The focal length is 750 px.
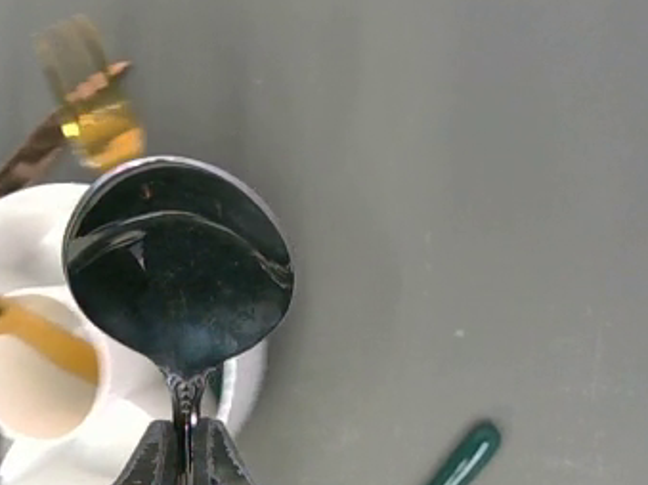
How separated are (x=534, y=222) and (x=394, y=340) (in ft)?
0.280

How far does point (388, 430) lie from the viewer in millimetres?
378

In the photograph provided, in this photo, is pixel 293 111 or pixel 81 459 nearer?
pixel 81 459

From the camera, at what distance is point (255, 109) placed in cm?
39.2

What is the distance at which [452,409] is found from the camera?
0.375 metres

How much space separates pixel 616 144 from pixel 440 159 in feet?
0.252

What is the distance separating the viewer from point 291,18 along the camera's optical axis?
15.41 inches

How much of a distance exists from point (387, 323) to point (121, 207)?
0.855ft

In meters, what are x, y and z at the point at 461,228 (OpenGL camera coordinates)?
(0.065, 0.006, -0.377)

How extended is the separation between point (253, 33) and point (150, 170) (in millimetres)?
275

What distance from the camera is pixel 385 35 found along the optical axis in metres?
0.385

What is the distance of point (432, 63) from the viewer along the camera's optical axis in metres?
0.381

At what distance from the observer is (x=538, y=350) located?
1.216 feet

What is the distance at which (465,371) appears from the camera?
0.375 metres

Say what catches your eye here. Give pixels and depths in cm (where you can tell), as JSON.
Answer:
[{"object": "gold fork", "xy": [85, 98]}, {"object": "round white container", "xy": [27, 451]}, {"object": "silver spoon", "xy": [180, 279], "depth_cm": 13.4}]

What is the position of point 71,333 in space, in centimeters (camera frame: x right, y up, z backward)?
(-10.3, -3.7, -29.4)

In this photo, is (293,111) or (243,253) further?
(293,111)

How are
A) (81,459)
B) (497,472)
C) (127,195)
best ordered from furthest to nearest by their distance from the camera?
(497,472), (81,459), (127,195)
